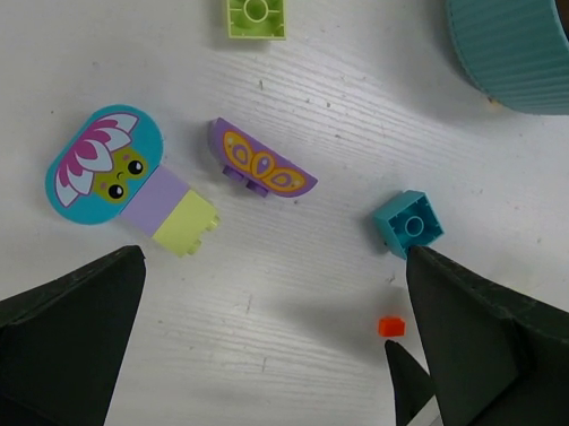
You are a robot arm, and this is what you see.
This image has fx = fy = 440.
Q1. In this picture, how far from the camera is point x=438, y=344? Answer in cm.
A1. Its depth is about 11.8 cm.

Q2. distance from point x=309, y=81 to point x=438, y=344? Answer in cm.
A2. They're about 18.9 cm apart.

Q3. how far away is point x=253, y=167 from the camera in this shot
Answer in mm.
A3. Its depth is about 233 mm.

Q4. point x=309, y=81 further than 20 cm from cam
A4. yes

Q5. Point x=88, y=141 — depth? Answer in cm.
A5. Its depth is about 20.9 cm.

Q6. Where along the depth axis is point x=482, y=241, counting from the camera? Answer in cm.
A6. Roughly 31.8 cm from the viewpoint.

